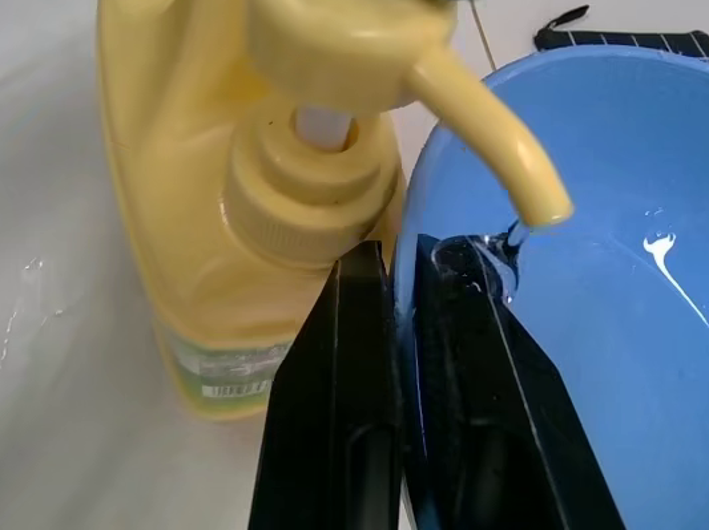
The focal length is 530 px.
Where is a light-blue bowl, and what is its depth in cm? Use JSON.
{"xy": [645, 290], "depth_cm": 14.7}
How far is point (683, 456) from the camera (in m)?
0.130
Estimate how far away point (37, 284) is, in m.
0.225
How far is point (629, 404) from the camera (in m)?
0.133
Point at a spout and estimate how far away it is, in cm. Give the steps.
Pixel: (500, 145)
Opposite edges: (424, 57), (564, 219)
Size in pixels = sqrt((564 - 424)^2 + (219 - 57)^2) = 214 px
Real size: about 2.8 cm
Distance from the camera = focal length * real size / size in pixels = 530 * 2.8 / 214 = 6.9 cm
